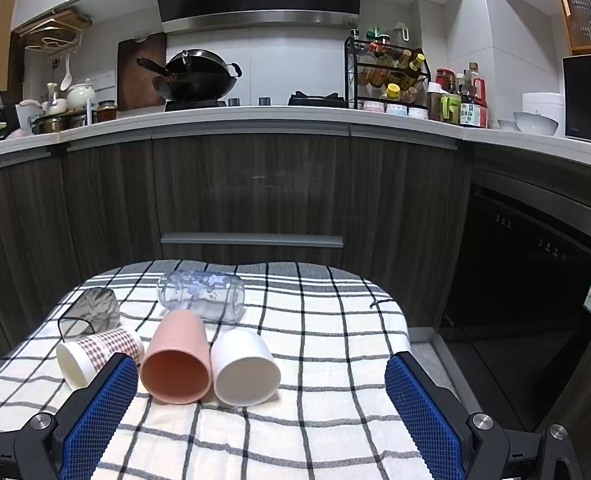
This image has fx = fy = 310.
Given 140 millimeters, is point (295, 414) nearer the camera than that? Yes or no? no
point (14, 285) vs point (321, 40), which is further away point (321, 40)
Give me the range from the camera to point (118, 74). In millimetres, please. Roughly is fine. Number only. 1223
Estimate the distance from the camera to point (143, 50). In millimetres, please. Roughly is fine. Number only. 1201
I need the depth offset of point (408, 94) relative to point (36, 317), please. In millimetres, please. Roughly is fine. Number only. 396
I'd like to know the distance between point (143, 50) and point (408, 94). In millimetres, please. Roughly is fine. Number only. 1234
How far do you reckon point (321, 40) is from point (295, 414)? In millimetres, please. Roughly is fine. Number only. 1468
